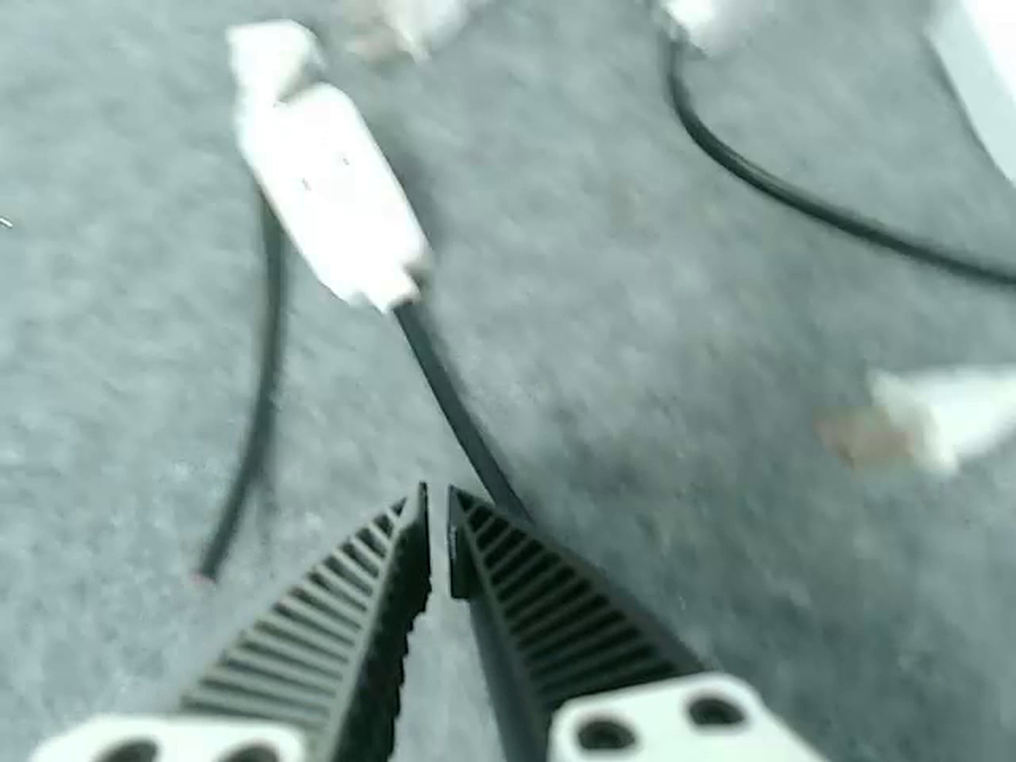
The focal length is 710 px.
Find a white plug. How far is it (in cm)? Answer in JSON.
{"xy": [334, 191], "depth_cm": 18.3}
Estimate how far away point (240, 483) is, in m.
0.176
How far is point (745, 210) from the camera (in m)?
0.184
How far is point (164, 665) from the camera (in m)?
0.172
